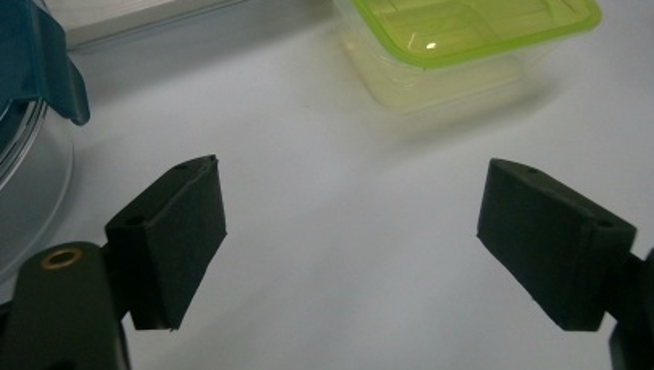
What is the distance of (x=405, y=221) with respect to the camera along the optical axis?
18.0cm

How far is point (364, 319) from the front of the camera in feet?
0.507

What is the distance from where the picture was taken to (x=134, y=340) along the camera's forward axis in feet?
0.454

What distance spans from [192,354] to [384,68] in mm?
196

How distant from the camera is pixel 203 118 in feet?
0.636

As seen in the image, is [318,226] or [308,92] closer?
[318,226]

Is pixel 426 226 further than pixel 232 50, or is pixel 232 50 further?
pixel 232 50

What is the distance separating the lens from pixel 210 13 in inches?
9.16

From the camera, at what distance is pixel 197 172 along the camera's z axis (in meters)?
0.091

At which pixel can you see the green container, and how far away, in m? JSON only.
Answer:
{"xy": [461, 31], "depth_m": 0.257}

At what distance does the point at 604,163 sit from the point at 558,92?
5.8cm

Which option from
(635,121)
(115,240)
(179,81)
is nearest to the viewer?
(115,240)

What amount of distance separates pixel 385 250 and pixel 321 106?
3.66 inches

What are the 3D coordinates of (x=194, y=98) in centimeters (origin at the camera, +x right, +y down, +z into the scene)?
(-7.6, -4.9, 19.9)

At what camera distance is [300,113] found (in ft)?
0.672

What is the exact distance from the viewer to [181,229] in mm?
81

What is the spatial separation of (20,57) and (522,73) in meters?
0.277

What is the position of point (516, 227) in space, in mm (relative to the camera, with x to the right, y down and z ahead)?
(49, 11, 90)

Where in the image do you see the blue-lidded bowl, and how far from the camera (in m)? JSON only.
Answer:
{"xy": [24, 82], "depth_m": 0.109}
